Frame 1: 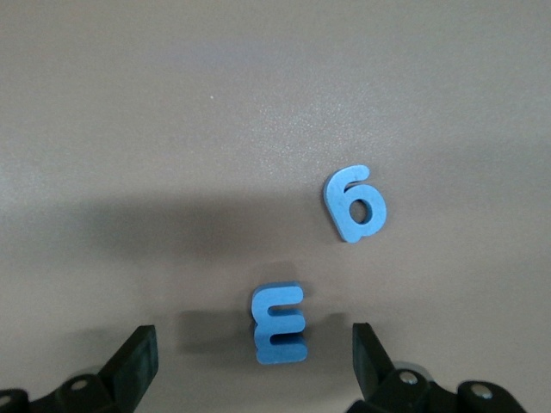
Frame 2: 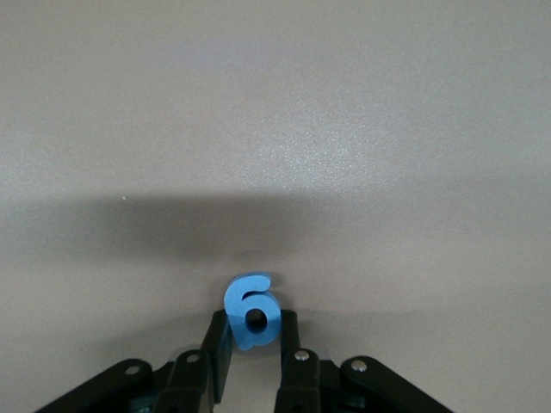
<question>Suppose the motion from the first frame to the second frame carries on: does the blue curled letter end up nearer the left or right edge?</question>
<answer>left</answer>
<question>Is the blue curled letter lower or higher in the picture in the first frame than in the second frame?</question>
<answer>higher</answer>
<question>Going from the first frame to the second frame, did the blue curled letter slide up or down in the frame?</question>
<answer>down</answer>
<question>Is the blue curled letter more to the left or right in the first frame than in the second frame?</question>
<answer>right</answer>
